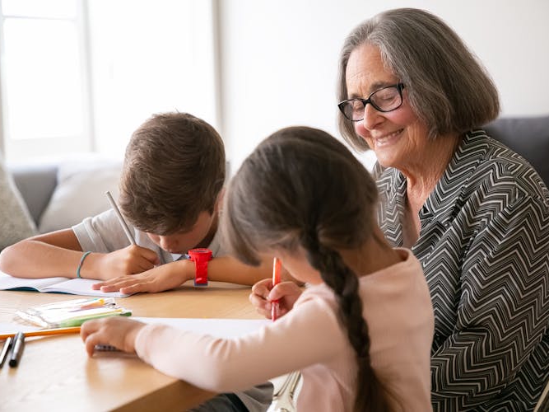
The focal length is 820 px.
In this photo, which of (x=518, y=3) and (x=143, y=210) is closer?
(x=143, y=210)

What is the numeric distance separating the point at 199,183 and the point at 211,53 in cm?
447

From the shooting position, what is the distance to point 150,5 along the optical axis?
577 cm

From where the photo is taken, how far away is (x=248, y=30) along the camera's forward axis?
5932 mm

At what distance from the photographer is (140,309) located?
4.74 ft

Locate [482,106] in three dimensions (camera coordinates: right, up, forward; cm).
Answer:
(43, 20, 167)

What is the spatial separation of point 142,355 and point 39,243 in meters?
0.78

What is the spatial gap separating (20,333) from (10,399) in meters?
0.26

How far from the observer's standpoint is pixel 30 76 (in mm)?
5194

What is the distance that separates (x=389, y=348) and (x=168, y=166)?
26.8 inches

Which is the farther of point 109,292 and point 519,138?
point 519,138

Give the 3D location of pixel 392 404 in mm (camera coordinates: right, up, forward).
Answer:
(161, -271, 1114)

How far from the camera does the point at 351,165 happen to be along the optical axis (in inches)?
43.0

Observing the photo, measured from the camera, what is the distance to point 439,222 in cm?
159

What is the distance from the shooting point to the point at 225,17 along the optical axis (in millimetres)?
6012

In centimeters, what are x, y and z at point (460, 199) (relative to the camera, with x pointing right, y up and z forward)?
(36, 1, 156)

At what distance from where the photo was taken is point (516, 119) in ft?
15.7

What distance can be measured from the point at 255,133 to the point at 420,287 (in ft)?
16.1

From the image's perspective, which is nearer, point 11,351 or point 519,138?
point 11,351

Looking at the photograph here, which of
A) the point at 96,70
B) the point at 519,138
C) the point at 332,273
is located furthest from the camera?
the point at 96,70

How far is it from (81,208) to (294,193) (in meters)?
3.35

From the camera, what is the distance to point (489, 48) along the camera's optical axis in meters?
5.07

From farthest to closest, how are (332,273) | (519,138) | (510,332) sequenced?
(519,138) > (510,332) > (332,273)
